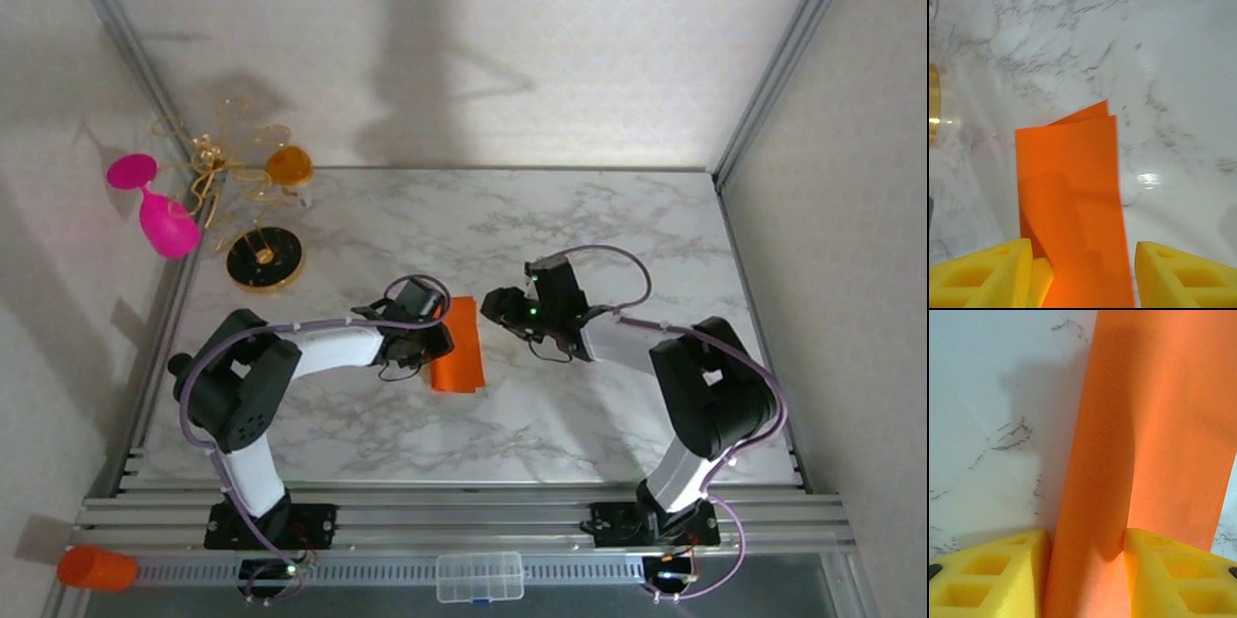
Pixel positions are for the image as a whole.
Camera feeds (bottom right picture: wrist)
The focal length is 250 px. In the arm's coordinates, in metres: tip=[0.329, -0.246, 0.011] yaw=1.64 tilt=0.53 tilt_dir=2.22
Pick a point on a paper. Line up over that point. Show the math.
Paper: at (1167, 425)
Going straight down, the gripper lands at: (1085, 541)
Error right in the image ≈ 0.036 m
Error up in the image ≈ 0.043 m
Image right, in the arm's axes = (cos(yaw), sin(yaw)) = (cos(1.64), sin(1.64)) = (-0.069, 0.998)
Image up, in the arm's axes = (-sin(yaw), cos(yaw)) = (-0.998, -0.069)
Move = error right · image right + error up · image up = 0.036 · (-0.069, 0.998) + 0.043 · (-0.998, -0.069) = (-0.045, 0.033) m
Target = tip + move = (0.329, -0.246) + (-0.045, 0.033) = (0.284, -0.213) m
Distance to move = √((-0.045)² + 0.033²) = 0.056 m
Lined up before the move (within 0.02 m)? 0.056 ≥ 0.02, so no
